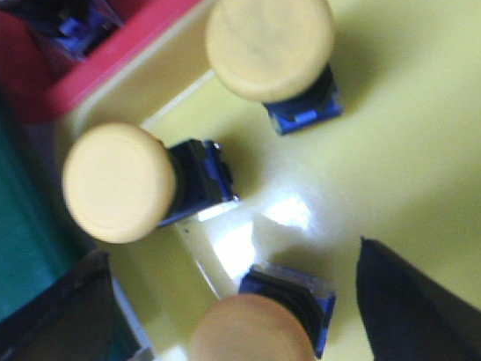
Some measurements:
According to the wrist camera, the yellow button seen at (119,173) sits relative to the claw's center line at 1.9 cm up.
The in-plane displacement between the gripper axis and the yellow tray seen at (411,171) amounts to 7.4 cm right and 0.1 cm up.
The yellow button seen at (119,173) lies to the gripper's left.
